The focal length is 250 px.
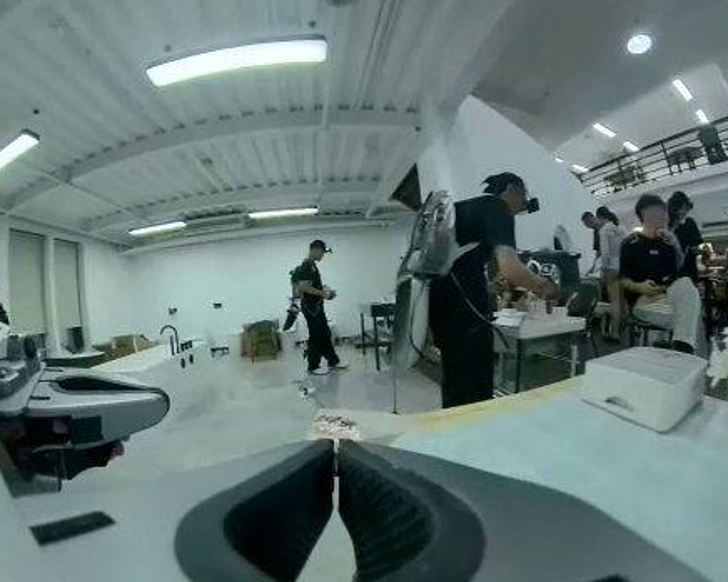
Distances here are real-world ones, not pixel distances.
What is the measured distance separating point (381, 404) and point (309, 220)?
3687 millimetres

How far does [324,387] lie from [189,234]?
399.2 cm

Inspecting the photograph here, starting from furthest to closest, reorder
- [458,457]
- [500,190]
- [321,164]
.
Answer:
1. [321,164]
2. [500,190]
3. [458,457]

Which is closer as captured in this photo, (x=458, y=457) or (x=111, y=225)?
(x=458, y=457)

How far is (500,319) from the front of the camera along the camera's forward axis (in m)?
1.403

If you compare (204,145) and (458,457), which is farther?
(204,145)

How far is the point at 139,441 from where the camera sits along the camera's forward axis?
1278 mm

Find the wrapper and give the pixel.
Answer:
[336,424]

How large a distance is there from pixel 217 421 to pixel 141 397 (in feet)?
7.213

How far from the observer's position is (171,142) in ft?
6.409

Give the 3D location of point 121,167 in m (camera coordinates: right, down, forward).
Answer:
(-2.927, -1.654, 2.187)

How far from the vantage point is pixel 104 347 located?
118.74 inches

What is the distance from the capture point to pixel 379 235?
526.8 centimetres

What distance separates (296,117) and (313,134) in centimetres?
49.5

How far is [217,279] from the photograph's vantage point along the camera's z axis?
173.53 inches

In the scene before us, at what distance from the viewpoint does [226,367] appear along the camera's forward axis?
11.632 feet

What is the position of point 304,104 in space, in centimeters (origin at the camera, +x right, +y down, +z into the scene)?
(-52.8, -183.8, 216.2)

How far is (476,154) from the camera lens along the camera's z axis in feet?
9.376
